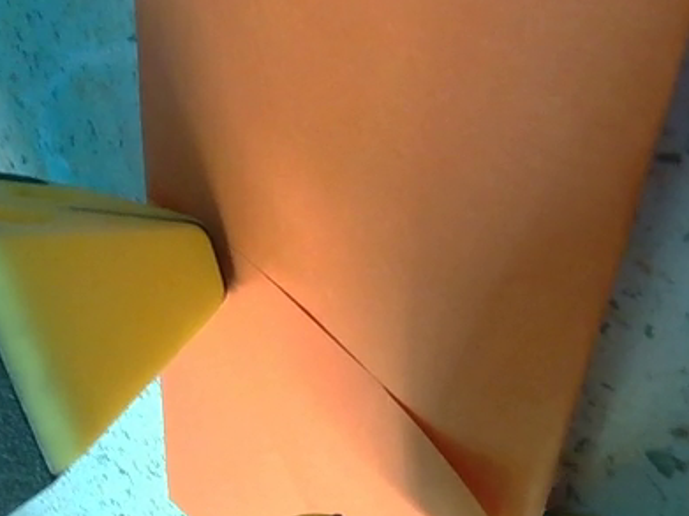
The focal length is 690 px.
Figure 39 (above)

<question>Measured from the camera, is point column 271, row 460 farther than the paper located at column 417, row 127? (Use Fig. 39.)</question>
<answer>yes</answer>
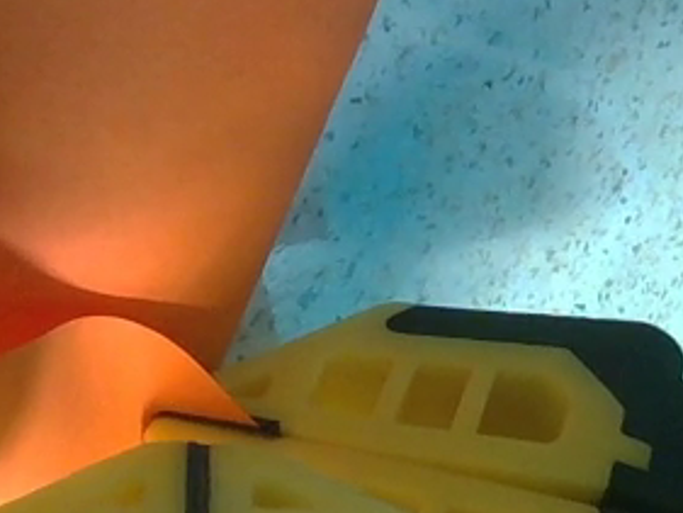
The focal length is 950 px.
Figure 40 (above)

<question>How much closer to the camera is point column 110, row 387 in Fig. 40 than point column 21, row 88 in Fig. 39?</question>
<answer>0.036 m</answer>
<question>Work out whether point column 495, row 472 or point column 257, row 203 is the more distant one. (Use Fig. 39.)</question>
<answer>point column 257, row 203</answer>
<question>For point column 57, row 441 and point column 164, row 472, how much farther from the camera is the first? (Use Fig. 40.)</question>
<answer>0.043 m</answer>
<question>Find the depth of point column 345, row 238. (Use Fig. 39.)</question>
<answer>0.096 m</answer>
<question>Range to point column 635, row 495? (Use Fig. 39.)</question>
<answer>0.077 m</answer>
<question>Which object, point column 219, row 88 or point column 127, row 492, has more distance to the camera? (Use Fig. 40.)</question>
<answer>point column 219, row 88</answer>
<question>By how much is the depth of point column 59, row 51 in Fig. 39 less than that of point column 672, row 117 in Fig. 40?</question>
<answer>0.080 m</answer>
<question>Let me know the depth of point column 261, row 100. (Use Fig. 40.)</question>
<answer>0.130 m</answer>
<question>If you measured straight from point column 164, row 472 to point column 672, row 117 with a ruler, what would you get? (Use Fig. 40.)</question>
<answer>0.176 m</answer>
